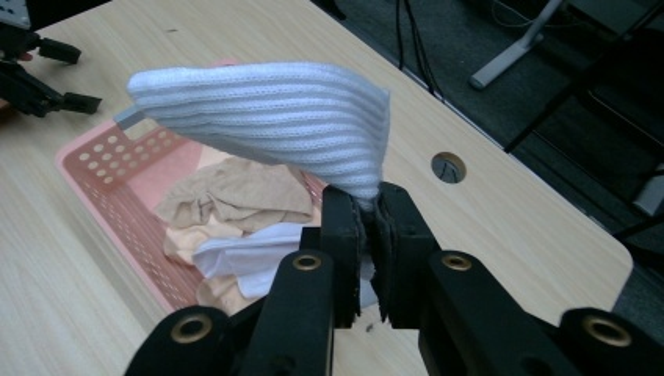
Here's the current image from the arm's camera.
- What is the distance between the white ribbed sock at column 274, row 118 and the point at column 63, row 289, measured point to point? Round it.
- About 38 centimeters.
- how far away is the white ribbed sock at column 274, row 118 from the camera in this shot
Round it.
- About 9 centimeters.
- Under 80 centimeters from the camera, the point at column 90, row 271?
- Yes.
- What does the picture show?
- A black robot gripper holds up a white ribbed piece of fabric, with a pink basket of beige and white cloth items on a wooden table behind it.
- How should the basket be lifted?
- Hold it by the rim, keeping it level.
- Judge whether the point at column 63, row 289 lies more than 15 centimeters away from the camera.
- Yes.
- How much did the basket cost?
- Can't tell from the photo.
